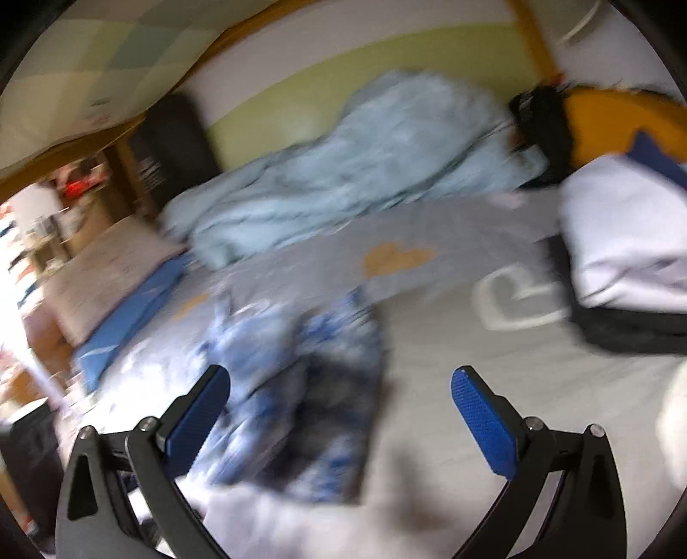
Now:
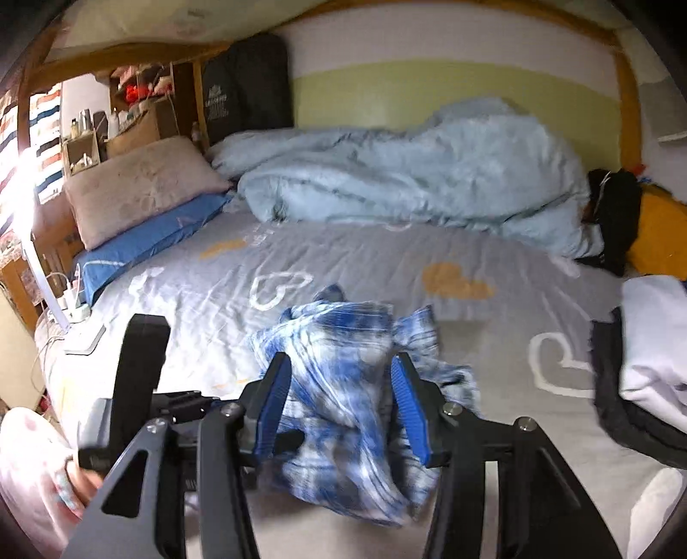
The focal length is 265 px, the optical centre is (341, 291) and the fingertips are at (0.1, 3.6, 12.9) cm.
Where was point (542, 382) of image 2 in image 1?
[501, 322]
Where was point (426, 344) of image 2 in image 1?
[353, 326]
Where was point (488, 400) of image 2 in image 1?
[440, 360]
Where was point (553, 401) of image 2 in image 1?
[517, 337]
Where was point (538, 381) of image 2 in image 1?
[492, 322]
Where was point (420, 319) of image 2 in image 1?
[347, 305]
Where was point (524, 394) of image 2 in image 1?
[479, 341]
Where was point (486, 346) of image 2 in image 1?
[432, 307]
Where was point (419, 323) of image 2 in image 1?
[346, 309]
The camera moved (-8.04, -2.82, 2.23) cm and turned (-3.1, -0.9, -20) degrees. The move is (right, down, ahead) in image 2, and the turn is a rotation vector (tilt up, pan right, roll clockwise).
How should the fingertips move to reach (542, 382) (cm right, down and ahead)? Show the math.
Same point in image 1: (501, 322)
Lens distortion: too large to triangulate
Depth ≈ 22.6 cm
Right of the camera ≈ 23.2 cm
Down from the camera ≈ 10.5 cm
Offset = (right, down, depth) - fingertips = (23.2, 10.5, 22.6) - (0.1, 3.6, 12.9) = (23.1, 6.9, 9.7) cm
Between the fingers? no
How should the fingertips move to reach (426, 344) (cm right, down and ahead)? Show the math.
Same point in image 1: (353, 326)
Lens distortion: small
Without the rotation = (353, 326) rotated by (3.1, 0.9, 20) degrees = (347, 314)
Shift in x = 347 - 426 = -79 px
Pixels from centre = 347 - 341 = 6 px
Depth = (focal length · move right - pixels from centre · move ahead) / shift = (265 · (-8.04) - 6 · 2.23) / (-79) = (-2130.6 - 13.38) / (-79) = -2143.98 / (-79) = 27.1 cm
Right of the camera ≈ 9.2 cm
Down from the camera ≈ 5.7 cm
Offset = (right, down, depth) - fingertips = (9.2, 5.7, 27.1) - (0.1, 3.6, 12.9) = (9.1, 2.1, 14.2) cm
Between the fingers? no
